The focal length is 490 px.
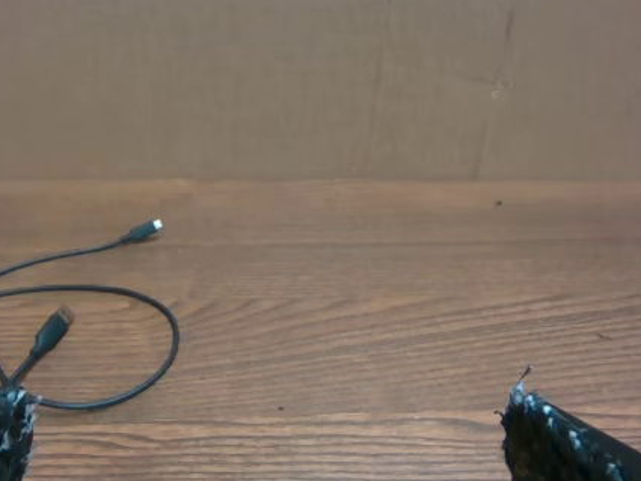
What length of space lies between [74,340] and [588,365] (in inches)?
14.52

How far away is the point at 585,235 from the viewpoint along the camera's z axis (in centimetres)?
53.9

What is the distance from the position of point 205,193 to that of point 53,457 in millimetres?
354

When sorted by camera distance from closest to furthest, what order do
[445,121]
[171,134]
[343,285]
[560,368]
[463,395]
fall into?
1. [463,395]
2. [560,368]
3. [343,285]
4. [171,134]
5. [445,121]

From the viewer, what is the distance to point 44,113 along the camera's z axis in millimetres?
544

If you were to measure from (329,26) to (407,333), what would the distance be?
35.8 cm

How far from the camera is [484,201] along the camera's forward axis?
23.58 inches

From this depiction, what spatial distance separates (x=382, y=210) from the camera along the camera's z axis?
56.0cm

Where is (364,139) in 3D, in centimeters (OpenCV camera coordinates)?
(5.3, -12.6, 61.7)

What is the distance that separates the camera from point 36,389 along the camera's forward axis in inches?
11.74

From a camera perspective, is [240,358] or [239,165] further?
[239,165]

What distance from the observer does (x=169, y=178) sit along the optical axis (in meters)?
0.598

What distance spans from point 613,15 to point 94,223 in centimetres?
62.5

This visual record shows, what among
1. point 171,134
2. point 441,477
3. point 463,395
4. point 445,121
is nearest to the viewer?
point 441,477

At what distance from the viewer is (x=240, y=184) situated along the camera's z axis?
0.593 m

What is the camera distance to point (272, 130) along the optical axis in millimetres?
594

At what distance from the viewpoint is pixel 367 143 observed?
62.0 centimetres

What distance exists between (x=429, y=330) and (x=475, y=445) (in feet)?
0.337

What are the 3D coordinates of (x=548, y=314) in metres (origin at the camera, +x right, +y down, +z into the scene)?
(0.183, 0.060, 0.414)

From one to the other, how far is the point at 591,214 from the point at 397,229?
23.7 cm

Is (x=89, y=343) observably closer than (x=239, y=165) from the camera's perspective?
Yes

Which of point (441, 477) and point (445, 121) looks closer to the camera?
point (441, 477)

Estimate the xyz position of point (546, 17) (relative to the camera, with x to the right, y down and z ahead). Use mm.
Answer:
(256, -254, 580)
